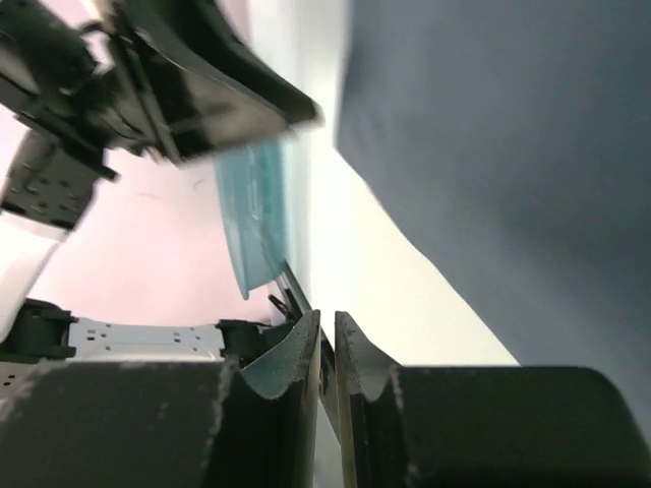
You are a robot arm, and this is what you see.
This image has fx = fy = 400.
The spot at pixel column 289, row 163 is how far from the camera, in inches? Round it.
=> Around 21 in.
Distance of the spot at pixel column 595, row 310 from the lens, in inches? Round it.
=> Around 6 in.
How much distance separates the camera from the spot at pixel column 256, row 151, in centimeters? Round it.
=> Around 64 cm.
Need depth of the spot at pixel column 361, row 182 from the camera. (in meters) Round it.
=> Around 0.36 m.
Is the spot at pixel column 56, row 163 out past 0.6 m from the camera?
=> No.
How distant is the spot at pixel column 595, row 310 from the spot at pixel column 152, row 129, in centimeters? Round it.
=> Around 26 cm.
